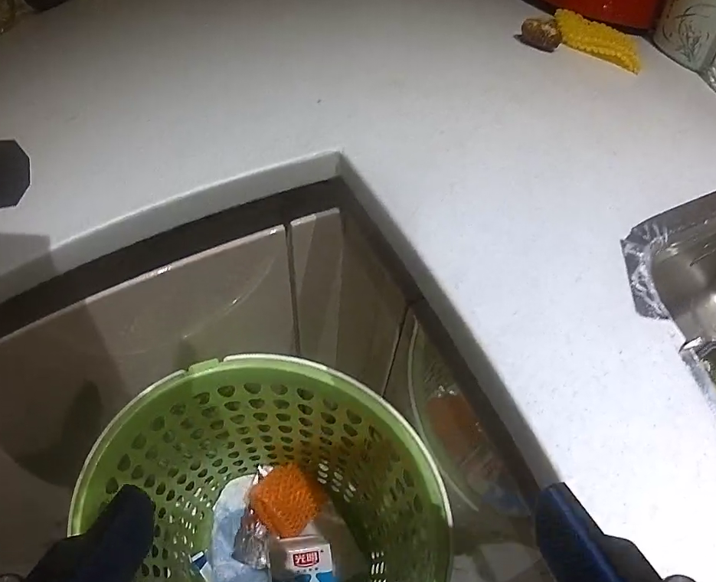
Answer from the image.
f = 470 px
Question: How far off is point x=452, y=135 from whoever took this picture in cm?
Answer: 26.4

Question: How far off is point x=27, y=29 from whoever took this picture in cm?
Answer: 42.0

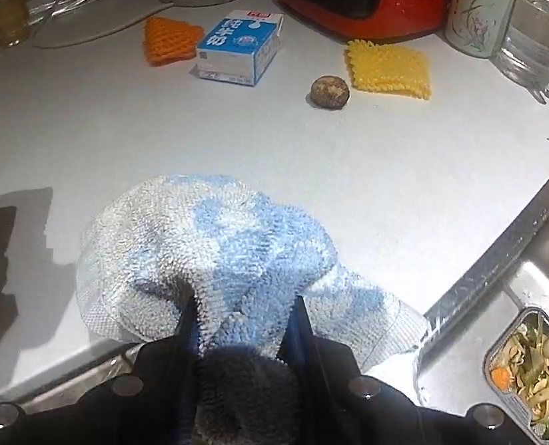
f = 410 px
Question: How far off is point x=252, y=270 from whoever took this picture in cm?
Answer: 11.9

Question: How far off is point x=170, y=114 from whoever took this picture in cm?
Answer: 38.1

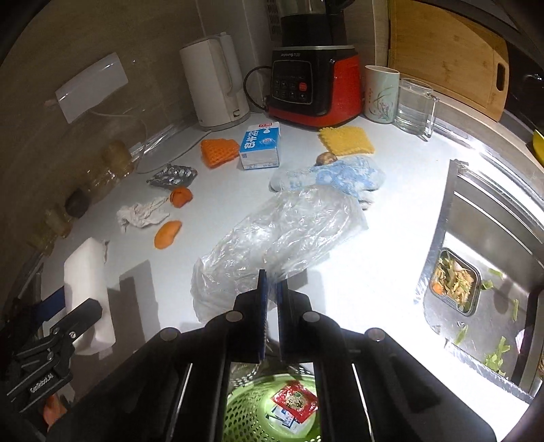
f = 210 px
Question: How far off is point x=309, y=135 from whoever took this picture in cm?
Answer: 41.2

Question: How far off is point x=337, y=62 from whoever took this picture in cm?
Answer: 31.5

